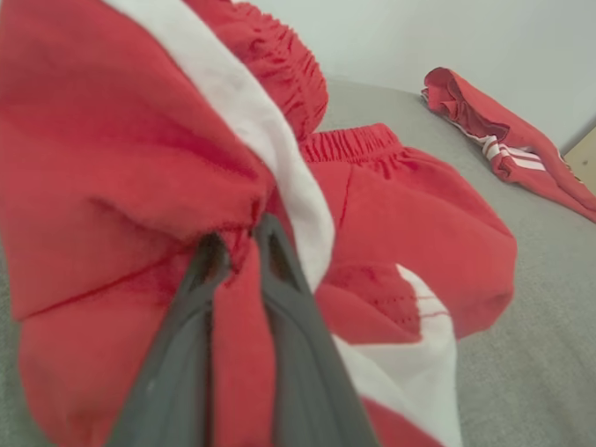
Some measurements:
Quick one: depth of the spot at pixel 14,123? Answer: 9.3 cm
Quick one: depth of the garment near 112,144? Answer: 9.0 cm
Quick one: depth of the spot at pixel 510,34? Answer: 78.8 cm
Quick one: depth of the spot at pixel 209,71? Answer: 9.2 cm
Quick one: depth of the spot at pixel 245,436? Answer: 6.4 cm
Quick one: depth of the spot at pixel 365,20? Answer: 61.7 cm
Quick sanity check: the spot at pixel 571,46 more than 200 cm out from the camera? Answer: no
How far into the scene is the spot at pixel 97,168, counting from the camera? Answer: 8.8 cm
